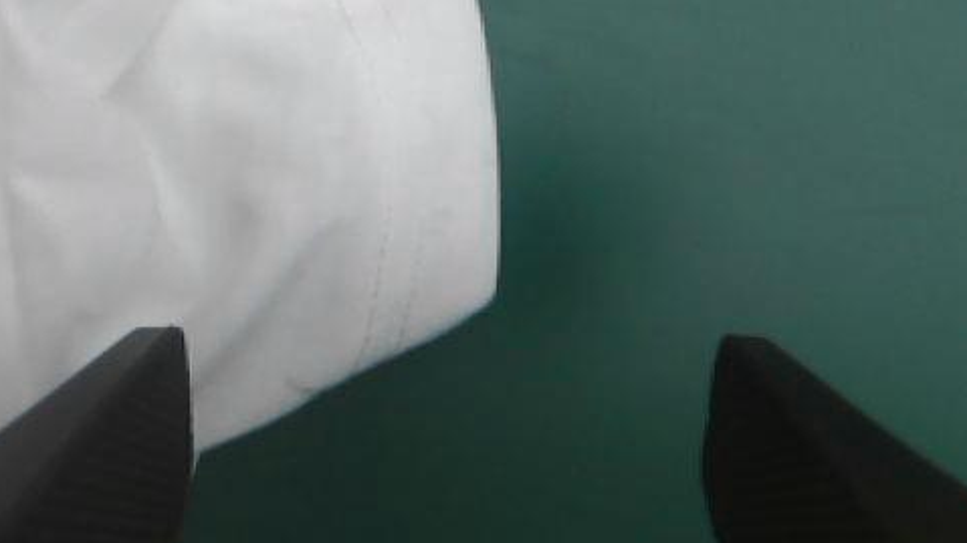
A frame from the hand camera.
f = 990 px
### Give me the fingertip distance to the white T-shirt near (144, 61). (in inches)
Roughly 2.9in

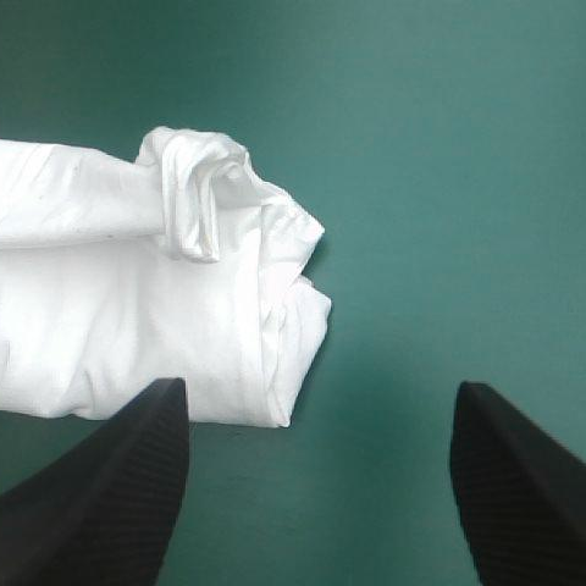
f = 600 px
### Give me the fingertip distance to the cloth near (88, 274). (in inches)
Roughly 9.5in

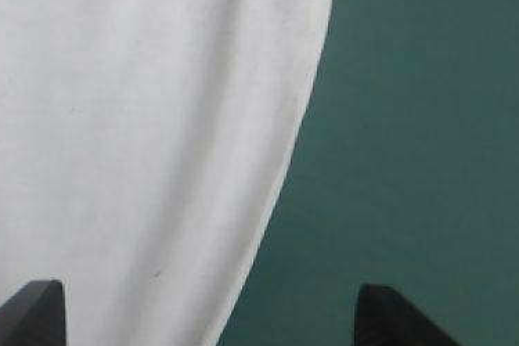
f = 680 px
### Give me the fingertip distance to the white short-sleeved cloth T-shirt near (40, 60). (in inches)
Roughly 6.2in

